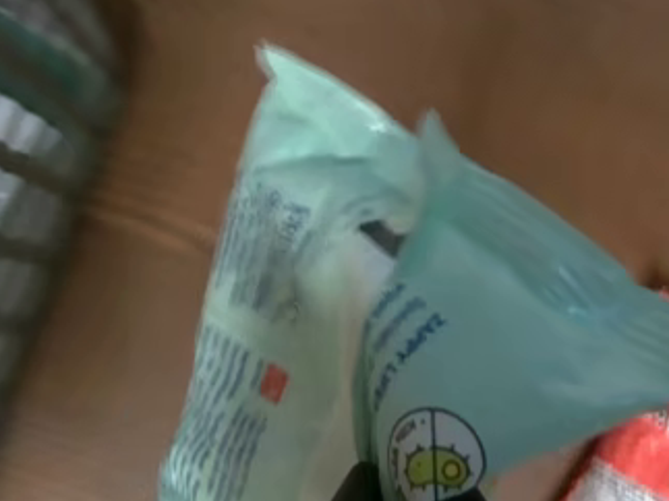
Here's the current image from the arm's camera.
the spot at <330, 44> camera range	40.9cm
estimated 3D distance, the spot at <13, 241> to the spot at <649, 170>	34.5cm
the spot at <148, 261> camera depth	40.2cm
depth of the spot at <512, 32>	40.0cm
